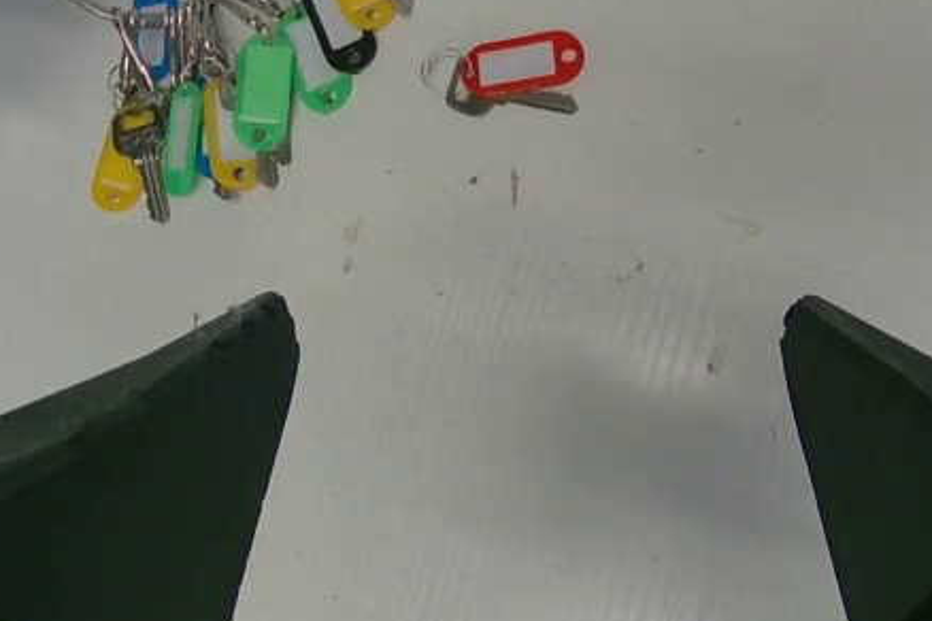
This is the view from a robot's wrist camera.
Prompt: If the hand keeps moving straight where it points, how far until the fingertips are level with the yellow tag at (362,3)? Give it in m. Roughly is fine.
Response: Only counting the approach direction, the yellow tag at (362,3) is forward of the fingertip plane by 0.20 m.

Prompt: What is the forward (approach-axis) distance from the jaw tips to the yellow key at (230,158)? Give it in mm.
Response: Moving straight along its axis, the tool tip reaches the level of the yellow key at (230,158) after 151 mm.

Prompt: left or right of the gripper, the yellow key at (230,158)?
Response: Compared with the jaws, the yellow key at (230,158) is off to the left.

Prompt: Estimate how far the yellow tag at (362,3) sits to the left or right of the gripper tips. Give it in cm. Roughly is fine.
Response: With respect to the gripper tips, the lateral displacement of the yellow tag at (362,3) is 7 cm to the left.

